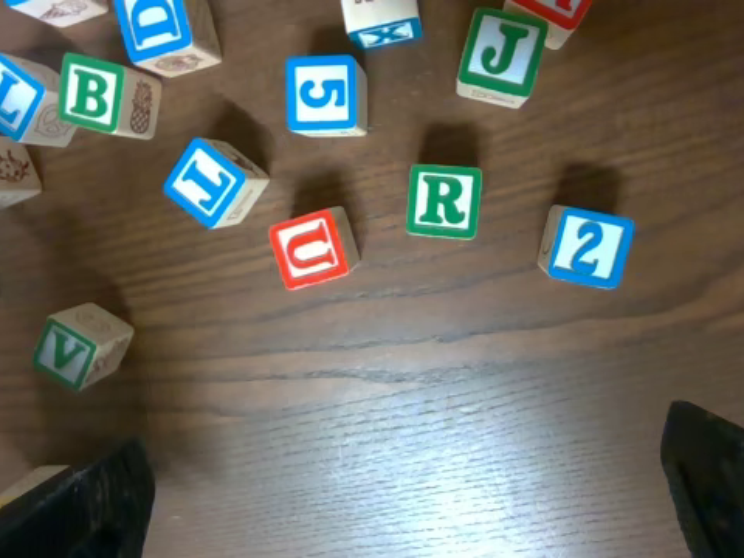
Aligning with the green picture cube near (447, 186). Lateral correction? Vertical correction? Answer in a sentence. The offset is 1 inch to the right and 1 inch up.
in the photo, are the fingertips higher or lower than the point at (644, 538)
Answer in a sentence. In the photo, the fingertips appear higher than the point at (644, 538).
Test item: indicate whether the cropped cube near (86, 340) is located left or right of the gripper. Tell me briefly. From what I can see, left.
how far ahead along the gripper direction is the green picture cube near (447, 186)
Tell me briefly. 5 inches or so.
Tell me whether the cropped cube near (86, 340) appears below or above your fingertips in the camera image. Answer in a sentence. The cropped cube near (86, 340) appears above the fingertips in the camera image.
